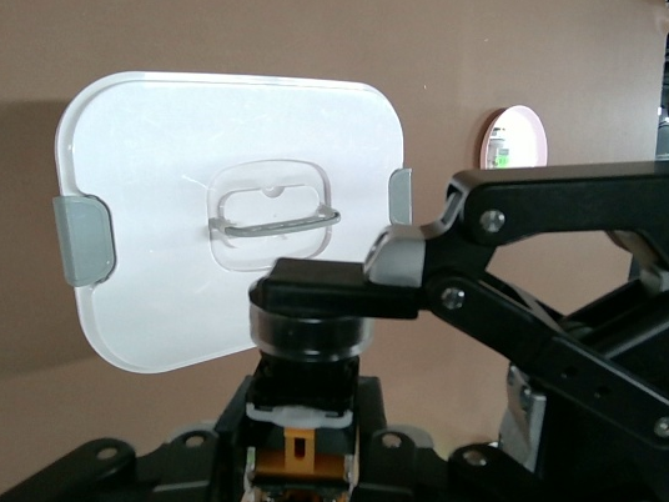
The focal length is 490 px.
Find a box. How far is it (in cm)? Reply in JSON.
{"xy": [160, 171], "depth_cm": 36.9}
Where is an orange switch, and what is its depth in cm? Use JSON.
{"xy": [300, 437], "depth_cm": 12.8}
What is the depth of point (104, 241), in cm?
34.9
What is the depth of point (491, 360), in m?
0.92
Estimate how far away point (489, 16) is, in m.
0.80
